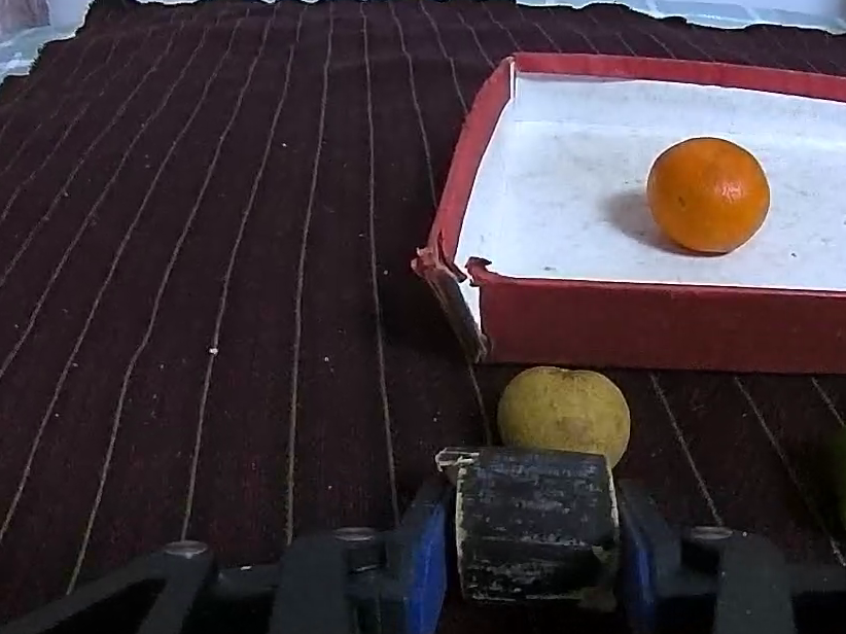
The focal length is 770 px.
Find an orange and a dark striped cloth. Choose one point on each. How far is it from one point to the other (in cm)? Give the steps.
Orange: pixel (707, 187), depth: about 25.4 cm
Dark striped cloth: pixel (136, 309), depth: about 23.3 cm
Offset in the image plane: about 19.5 cm
Depth offset = 25.4 - 23.3 = 2.1 cm
Total distance = sqrt(offset in the image plane^2 + depth offset^2) = sqrt(19.5^2 + 2.1^2) = 19.6 cm
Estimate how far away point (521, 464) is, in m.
0.139
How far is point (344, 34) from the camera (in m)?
0.514
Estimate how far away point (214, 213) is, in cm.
28.9
